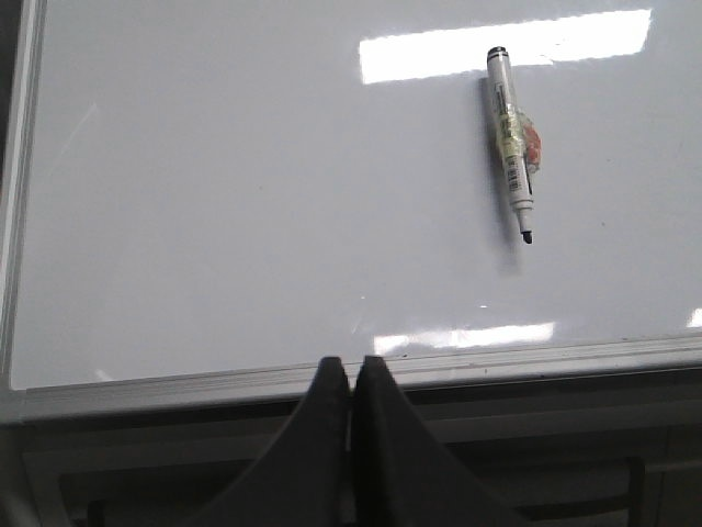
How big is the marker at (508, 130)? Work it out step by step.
Actual size ≈ 13.4 cm
Edge pixels: (492, 49), (531, 241)
Apparent size = √((531 - 492)² + (241 - 49)²) = 196 px
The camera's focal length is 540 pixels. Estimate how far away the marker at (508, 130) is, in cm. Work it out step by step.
Distance = focal length · actual size / apparent size = 540 · 13.4 / 196 = 36.9 cm
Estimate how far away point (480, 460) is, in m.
0.390
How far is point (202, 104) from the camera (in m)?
0.376
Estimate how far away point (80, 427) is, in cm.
34.4
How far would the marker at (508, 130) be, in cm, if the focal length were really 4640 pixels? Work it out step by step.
Distance = focal length · actual size / apparent size = 4640 · 13.4 / 196 = 317.2 cm
